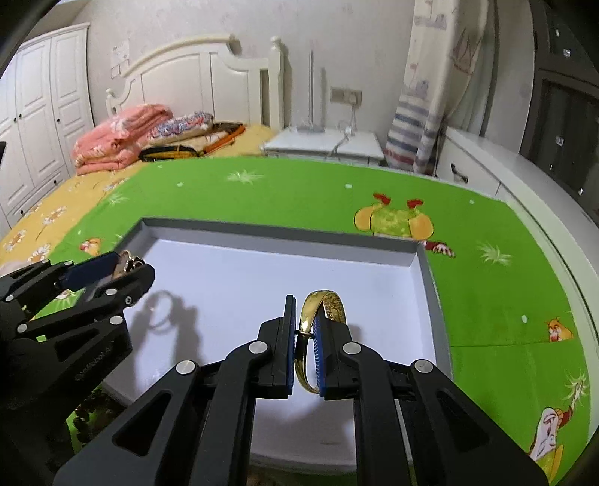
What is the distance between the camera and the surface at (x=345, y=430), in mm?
It's 105 millimetres away.
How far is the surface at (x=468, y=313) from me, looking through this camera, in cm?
16.2 centimetres, roughly.
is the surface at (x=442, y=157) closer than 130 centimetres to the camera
Yes
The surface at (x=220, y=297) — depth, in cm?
That's 17.8 centimetres.
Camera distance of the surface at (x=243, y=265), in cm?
I'd estimate 20.4 centimetres.
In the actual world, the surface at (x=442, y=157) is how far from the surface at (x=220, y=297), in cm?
My estimate is 84.5 centimetres.
